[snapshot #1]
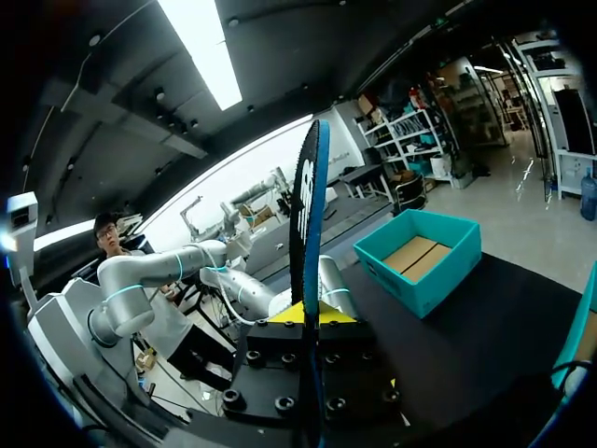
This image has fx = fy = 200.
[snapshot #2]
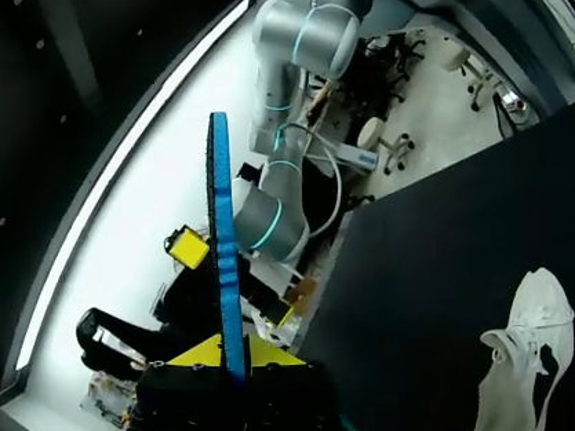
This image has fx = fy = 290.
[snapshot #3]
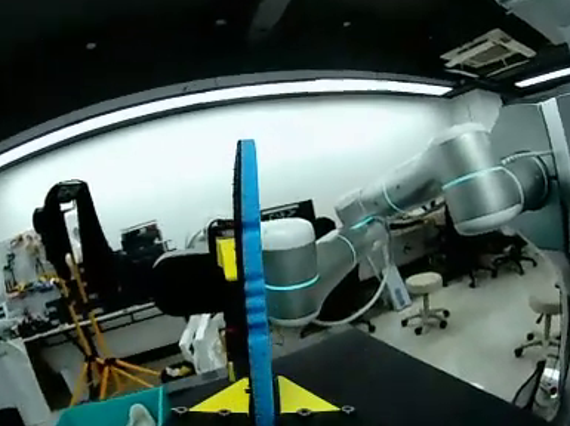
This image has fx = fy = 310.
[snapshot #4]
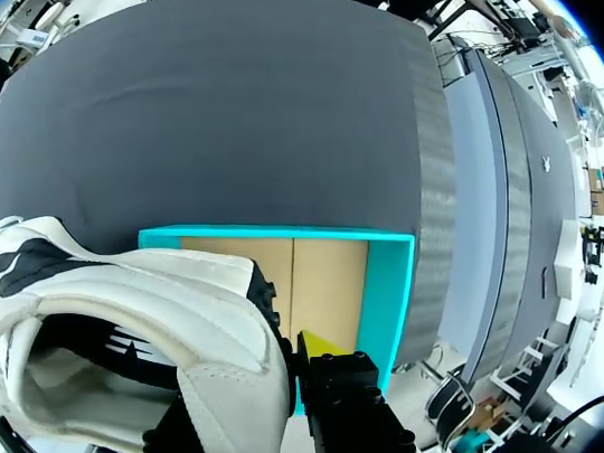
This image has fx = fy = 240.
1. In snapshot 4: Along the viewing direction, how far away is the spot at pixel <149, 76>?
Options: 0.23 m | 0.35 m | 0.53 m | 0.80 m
0.35 m
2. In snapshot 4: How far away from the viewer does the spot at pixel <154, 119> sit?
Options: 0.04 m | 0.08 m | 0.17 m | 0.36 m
0.36 m
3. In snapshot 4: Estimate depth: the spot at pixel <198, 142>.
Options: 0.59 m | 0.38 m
0.38 m
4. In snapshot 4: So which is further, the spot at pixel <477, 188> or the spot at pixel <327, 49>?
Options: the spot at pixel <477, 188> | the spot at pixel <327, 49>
the spot at pixel <477, 188>
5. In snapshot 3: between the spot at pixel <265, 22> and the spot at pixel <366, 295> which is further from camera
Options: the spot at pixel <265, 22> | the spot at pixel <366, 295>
the spot at pixel <366, 295>
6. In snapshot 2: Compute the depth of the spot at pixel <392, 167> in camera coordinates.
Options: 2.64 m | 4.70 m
2.64 m
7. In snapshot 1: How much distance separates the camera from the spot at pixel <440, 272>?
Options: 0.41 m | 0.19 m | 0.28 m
0.41 m
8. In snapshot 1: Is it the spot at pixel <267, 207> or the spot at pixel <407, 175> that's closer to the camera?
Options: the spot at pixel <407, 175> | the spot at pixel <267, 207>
the spot at pixel <407, 175>
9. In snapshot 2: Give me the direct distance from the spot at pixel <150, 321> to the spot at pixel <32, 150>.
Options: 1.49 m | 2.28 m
2.28 m
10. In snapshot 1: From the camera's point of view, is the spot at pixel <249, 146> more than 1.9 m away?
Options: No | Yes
Yes
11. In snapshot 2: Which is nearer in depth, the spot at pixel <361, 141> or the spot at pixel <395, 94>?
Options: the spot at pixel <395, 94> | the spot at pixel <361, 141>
the spot at pixel <361, 141>
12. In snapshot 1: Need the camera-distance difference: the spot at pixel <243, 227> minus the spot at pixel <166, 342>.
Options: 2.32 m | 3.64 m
3.64 m
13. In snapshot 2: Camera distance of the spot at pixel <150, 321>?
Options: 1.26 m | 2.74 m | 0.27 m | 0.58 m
2.74 m
